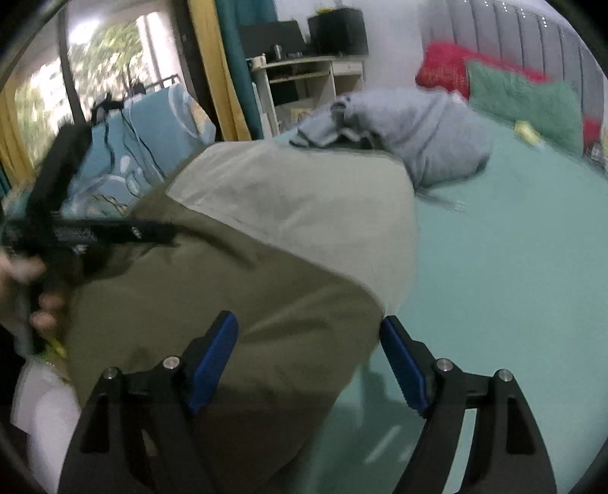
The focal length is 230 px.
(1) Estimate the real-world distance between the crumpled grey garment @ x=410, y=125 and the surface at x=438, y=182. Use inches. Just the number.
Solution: 3.3
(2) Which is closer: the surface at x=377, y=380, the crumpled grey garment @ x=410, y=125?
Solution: surface at x=377, y=380
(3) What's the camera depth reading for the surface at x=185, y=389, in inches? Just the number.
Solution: 2.4
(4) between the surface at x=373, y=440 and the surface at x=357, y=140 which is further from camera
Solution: surface at x=357, y=140
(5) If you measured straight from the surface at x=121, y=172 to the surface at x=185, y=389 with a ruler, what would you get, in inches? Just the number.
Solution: 36.3
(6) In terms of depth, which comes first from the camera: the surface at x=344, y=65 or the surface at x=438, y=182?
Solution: surface at x=438, y=182
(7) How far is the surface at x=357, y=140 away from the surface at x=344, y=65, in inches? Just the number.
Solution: 63.9
